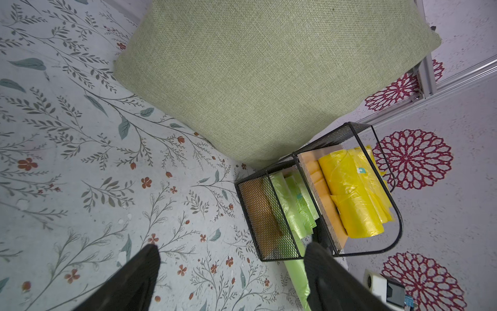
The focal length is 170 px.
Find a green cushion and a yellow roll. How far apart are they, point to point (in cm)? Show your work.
Green cushion: at (256, 70), depth ≈ 22.8 cm
Yellow roll: at (359, 216), depth ≈ 26.9 cm
Offset across the image ≈ 25.4 cm
Depth offset = 26.9 - 22.8 = 4.1 cm
Total distance = sqrt(offset across the image^2 + depth offset^2) = sqrt(25.4^2 + 4.1^2) = 25.7 cm
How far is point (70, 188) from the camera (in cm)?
21.0
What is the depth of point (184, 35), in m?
0.21
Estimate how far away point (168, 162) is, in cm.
30.6
